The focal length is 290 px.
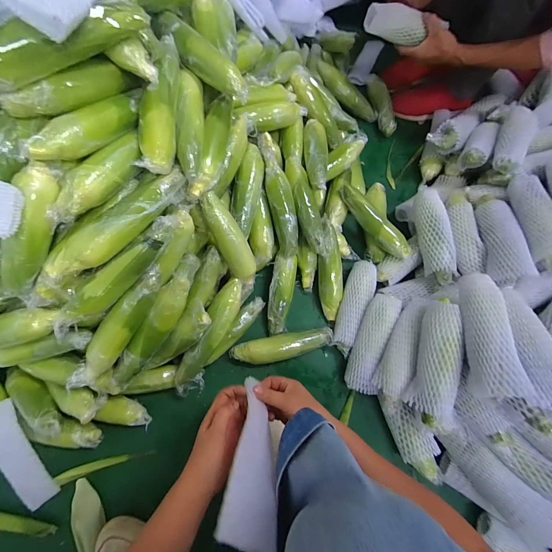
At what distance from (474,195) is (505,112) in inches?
9.73

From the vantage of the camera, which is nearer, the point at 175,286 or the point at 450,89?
the point at 175,286

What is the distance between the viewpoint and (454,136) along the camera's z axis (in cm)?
77.4

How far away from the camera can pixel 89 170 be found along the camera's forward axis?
434mm

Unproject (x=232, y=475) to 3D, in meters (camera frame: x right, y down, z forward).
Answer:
(-0.055, 0.250, 0.368)

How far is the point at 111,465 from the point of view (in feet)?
1.990

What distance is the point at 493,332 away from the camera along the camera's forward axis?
510 mm

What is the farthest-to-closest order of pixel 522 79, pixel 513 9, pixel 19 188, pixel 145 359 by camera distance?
pixel 522 79 → pixel 513 9 → pixel 145 359 → pixel 19 188

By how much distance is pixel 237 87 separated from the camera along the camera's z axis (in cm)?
48.9

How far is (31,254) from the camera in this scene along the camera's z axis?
437mm

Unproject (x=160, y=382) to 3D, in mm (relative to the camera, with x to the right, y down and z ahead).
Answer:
(-251, 231, 631)

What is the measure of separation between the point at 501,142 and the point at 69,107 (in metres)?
0.942

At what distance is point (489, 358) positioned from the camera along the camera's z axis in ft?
1.624

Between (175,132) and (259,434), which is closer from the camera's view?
(259,434)

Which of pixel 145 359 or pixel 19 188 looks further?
pixel 145 359

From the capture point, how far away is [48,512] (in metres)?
0.578

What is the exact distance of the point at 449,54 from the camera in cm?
76.7

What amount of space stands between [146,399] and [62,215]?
1.410ft

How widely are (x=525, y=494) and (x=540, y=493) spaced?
0.022m

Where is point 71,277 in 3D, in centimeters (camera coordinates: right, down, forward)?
(-31.5, 0.2, 44.1)

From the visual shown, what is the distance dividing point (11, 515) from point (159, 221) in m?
0.666

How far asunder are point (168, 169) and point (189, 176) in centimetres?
3.6

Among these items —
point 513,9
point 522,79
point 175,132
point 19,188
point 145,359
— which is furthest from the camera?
point 522,79
